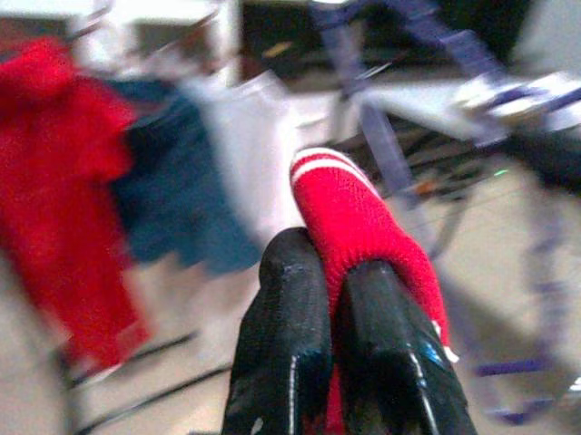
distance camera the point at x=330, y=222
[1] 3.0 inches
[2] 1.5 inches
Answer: [1]
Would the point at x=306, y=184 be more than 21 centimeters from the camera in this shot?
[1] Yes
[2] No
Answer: [2]
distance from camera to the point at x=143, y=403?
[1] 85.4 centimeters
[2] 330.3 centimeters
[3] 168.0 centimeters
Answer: [1]
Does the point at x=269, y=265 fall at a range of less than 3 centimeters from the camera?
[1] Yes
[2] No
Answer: [2]
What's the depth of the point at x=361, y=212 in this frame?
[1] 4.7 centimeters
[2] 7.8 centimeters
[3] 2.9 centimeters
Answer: [2]
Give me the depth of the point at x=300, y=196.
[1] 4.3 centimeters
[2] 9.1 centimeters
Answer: [2]
